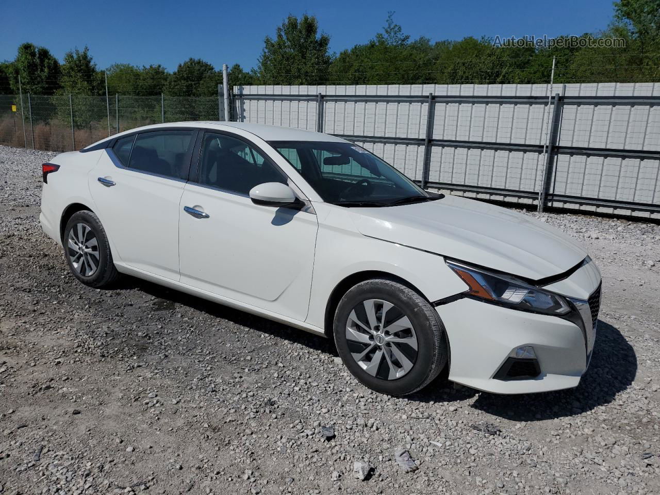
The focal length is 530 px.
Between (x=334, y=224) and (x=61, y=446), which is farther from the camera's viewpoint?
(x=334, y=224)

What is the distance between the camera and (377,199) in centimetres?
373

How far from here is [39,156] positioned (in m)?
18.5

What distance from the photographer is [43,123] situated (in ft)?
71.6

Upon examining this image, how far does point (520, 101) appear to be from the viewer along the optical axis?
35.8ft

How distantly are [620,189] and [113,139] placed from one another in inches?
373

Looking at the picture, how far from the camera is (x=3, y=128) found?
23.6m

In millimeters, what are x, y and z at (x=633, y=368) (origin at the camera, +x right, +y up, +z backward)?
(2167, -867, -3750)

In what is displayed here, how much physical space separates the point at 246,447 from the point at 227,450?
10 centimetres

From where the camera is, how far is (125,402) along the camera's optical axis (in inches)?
119

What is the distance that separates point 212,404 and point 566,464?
1.93 meters

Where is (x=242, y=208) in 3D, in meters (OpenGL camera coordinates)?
(-0.61, 0.27, -3.65)

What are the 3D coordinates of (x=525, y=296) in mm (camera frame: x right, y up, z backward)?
(1045, -264, -2812)

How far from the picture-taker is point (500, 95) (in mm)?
11125

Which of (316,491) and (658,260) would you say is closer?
(316,491)

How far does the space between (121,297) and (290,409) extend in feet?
7.72

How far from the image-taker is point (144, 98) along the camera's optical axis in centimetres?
1703

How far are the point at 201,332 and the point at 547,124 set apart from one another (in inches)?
361

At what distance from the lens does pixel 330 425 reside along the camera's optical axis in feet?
9.61

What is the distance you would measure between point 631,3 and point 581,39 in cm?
308

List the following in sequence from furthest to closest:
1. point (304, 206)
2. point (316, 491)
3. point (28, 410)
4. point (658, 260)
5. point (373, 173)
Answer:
point (658, 260), point (373, 173), point (304, 206), point (28, 410), point (316, 491)

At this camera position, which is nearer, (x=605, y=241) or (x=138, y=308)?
(x=138, y=308)

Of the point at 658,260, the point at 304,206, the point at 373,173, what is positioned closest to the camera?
the point at 304,206
